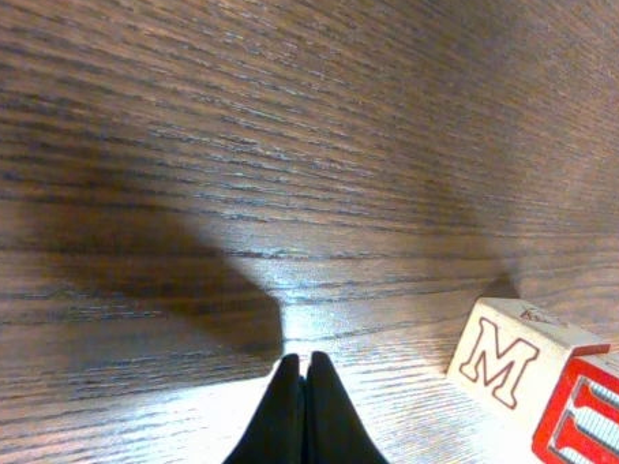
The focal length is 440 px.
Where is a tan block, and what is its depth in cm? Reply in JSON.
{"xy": [518, 345], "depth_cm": 12.8}
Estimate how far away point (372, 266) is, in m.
0.108
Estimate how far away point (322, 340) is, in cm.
10.7
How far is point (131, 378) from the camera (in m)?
0.082
